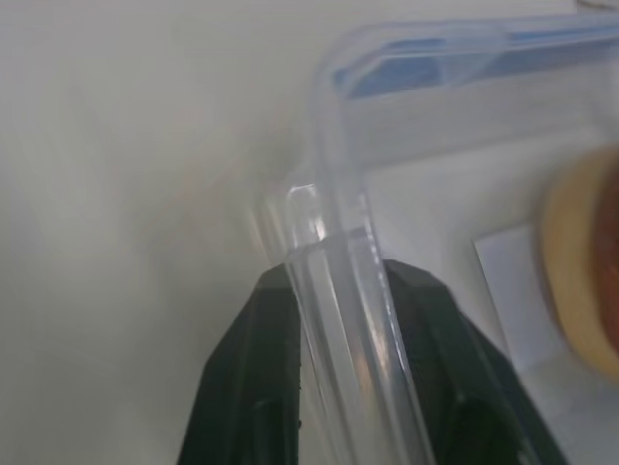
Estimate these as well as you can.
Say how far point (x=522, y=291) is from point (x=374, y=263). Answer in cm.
about 8.7 cm
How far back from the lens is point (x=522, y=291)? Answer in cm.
about 14.1 cm
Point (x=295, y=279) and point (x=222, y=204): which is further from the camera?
point (x=222, y=204)
